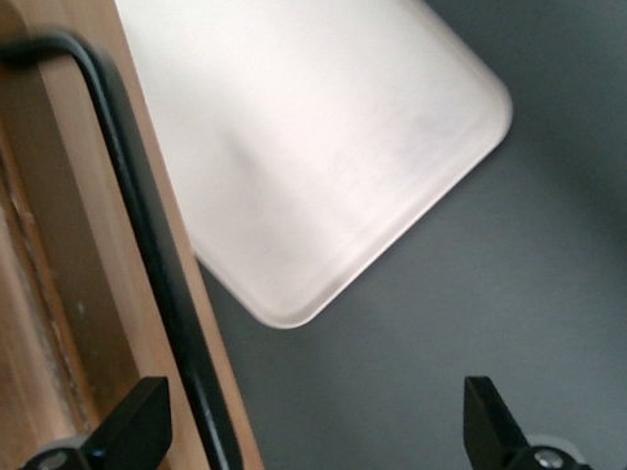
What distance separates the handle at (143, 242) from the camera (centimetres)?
16.6 centimetres
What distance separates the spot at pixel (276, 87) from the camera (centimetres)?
41.3 centimetres
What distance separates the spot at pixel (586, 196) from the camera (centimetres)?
39.2 centimetres
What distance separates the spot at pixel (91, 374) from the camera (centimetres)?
16.6 centimetres
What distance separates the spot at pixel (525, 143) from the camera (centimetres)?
39.3 centimetres
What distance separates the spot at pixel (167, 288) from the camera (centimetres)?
16.6 centimetres
